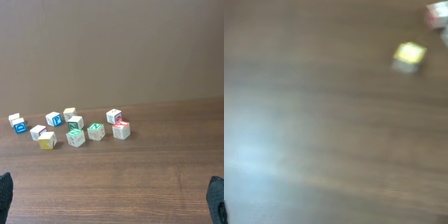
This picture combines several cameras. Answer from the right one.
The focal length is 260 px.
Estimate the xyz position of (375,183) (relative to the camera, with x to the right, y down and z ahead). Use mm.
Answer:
(53, 96, 342)

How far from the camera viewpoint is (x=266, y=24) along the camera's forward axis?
0.468 m

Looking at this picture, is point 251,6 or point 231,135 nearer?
point 231,135

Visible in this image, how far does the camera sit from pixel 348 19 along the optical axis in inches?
18.06

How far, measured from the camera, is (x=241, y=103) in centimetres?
40.8

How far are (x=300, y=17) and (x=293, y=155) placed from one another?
25.1cm

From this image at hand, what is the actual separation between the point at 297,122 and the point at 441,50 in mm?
261

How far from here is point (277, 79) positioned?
1.377ft

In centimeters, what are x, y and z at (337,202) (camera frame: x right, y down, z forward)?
(0.2, 11.9, 33.7)

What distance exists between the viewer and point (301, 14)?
471mm

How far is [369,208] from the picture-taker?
0.331 meters

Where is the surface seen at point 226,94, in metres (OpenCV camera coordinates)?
(-0.171, -0.027, 0.416)

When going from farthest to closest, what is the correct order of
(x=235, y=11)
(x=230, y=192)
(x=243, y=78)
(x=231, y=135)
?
(x=235, y=11) > (x=243, y=78) > (x=231, y=135) > (x=230, y=192)

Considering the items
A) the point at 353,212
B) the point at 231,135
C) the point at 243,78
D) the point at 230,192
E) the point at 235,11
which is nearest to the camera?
the point at 353,212

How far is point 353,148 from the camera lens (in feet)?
1.194

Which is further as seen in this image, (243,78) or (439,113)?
(243,78)

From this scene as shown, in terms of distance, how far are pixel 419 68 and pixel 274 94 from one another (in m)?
0.233

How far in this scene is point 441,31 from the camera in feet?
1.420

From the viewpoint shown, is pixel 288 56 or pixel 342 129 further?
pixel 288 56

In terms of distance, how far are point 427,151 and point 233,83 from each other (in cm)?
31.8

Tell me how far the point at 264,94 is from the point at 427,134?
0.836ft

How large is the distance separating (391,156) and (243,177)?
0.677 feet

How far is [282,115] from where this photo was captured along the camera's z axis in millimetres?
394
